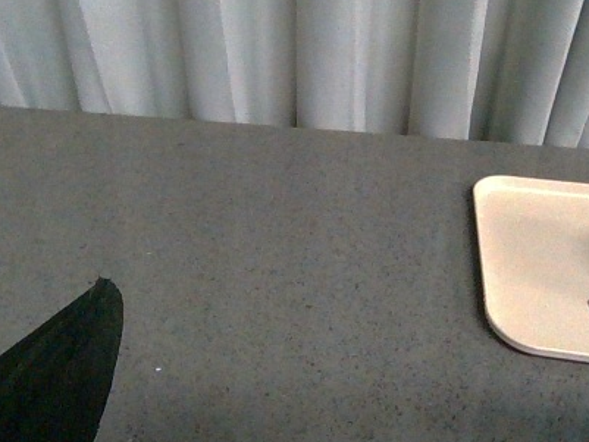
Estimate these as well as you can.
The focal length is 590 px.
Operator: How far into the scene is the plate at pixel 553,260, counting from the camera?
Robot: Maybe 0.48 metres.
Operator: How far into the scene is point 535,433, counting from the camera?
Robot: Maybe 0.35 metres.
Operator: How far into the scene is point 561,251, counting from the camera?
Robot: Maybe 0.49 metres.
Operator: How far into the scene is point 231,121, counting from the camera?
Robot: Maybe 0.69 metres.
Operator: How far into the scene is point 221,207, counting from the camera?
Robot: Maybe 0.55 metres.
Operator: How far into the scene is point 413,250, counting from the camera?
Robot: Maybe 0.49 metres.
